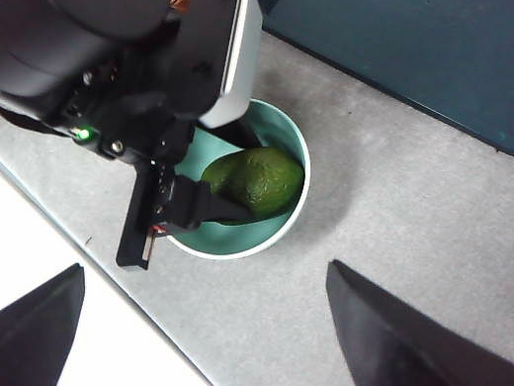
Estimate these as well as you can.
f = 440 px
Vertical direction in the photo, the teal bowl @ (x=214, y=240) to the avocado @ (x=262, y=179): up.
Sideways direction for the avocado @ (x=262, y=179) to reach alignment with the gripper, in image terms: left.
